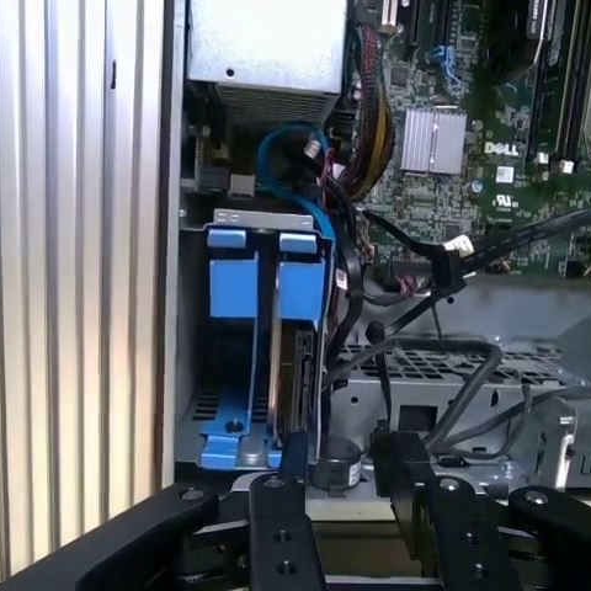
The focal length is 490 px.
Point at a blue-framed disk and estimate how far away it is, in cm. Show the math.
Location: (241, 286)
Edge pixels: (227, 467), (234, 229)
Size in pixels = sqrt((234 - 227)**2 + (467 - 229)**2) = 238 px
True size ~ 11.0 cm
Distance = focal length * true size / size in pixels = 490 * 11.0 / 238 = 22.6 cm
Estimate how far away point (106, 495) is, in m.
0.40
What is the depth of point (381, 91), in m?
0.27
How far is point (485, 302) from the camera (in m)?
0.39
